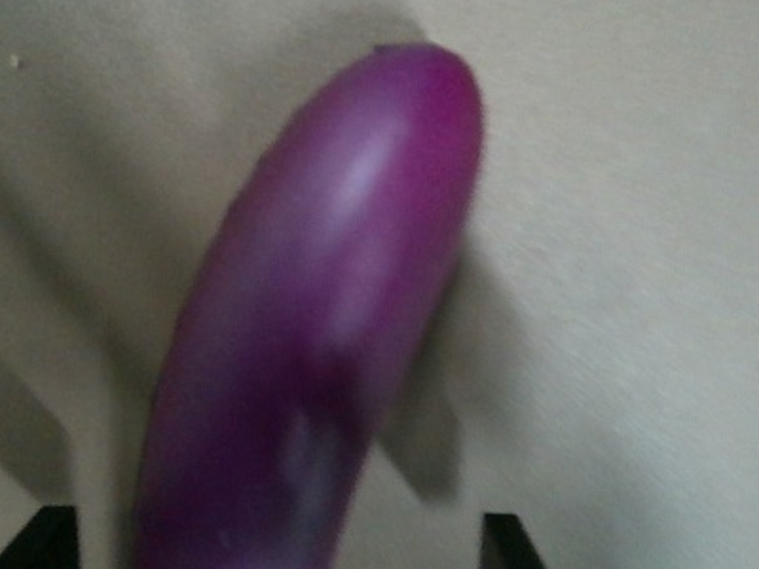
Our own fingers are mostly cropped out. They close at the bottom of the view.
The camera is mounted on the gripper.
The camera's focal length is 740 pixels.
> What depth does the camera see the eggplant at pixel (300,389) at? (Unit: inches)
Around 4.3 inches.
> Which vertical way does the arm shift, in its camera's picture, to aim straight at the eggplant at pixel (300,389)?
Go up to aim at the eggplant at pixel (300,389).
